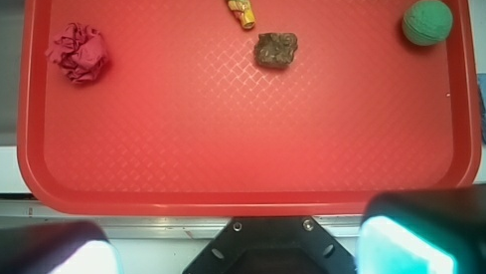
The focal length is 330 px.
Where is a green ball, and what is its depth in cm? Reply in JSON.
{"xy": [426, 20], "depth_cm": 27.6}
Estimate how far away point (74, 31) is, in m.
0.281
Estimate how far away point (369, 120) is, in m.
0.301
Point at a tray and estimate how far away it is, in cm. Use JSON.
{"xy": [239, 150], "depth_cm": 29.7}
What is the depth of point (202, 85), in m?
0.301
